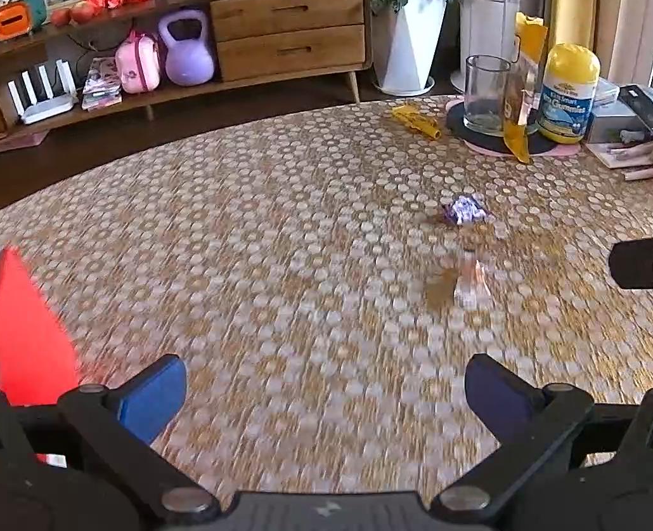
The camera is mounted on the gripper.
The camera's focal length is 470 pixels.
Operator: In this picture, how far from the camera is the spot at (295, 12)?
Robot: 138.4 cm.
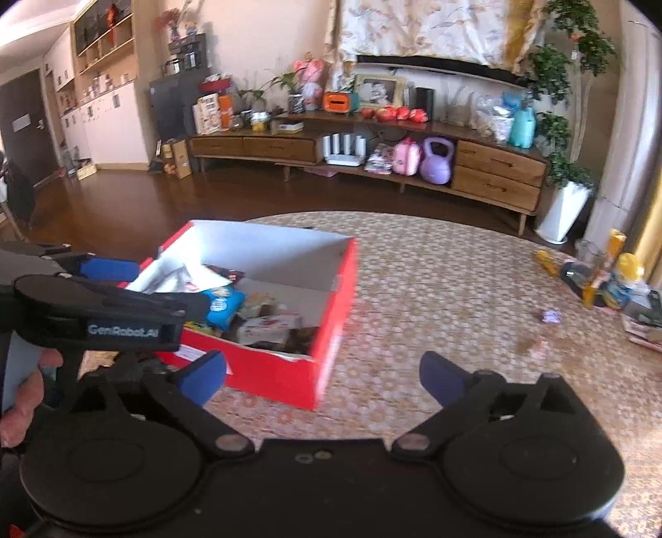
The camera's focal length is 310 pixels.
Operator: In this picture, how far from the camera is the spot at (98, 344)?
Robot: 9.7 cm.
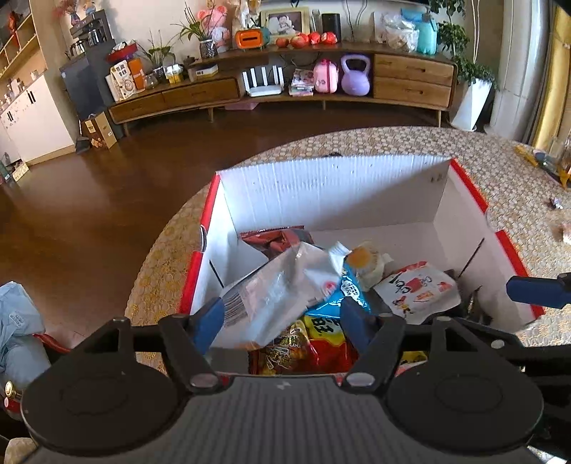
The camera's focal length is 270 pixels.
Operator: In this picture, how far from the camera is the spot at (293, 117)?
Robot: 163.3 cm.
